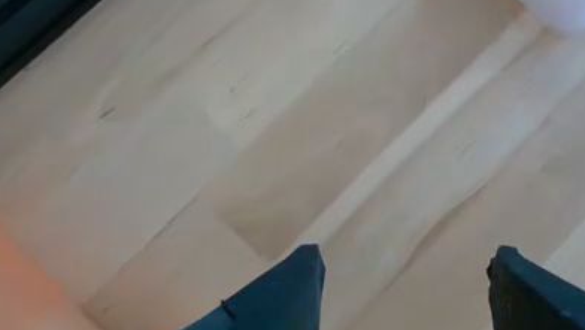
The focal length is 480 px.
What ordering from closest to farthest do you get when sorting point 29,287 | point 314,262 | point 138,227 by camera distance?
point 314,262 → point 29,287 → point 138,227

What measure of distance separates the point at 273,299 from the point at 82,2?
0.730 ft

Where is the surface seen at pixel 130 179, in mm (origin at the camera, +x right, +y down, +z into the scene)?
(-75, 7, 240)

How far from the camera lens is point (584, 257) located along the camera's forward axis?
0.218 m

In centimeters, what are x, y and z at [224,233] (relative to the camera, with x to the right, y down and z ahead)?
(-3.1, 3.3, 23.3)

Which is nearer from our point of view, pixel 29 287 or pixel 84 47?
pixel 29 287

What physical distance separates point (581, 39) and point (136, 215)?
0.241 meters

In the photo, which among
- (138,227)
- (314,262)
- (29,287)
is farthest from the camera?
(138,227)

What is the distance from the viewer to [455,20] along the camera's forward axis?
0.244 m

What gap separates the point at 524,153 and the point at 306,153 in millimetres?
109

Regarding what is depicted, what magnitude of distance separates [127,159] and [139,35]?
6.2cm

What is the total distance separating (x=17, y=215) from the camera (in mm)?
240

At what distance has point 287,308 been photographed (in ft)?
0.246

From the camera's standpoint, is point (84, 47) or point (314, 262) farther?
point (84, 47)

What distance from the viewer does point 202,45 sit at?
25.0 centimetres

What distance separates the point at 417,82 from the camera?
0.240 metres

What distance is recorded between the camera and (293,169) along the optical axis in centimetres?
23.6

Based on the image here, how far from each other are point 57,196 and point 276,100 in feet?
0.365

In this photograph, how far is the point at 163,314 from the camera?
228 mm

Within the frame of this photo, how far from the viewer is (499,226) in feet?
0.736

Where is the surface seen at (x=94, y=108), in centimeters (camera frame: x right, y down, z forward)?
(-9.3, -2.7, 24.7)

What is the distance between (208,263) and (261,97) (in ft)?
0.274
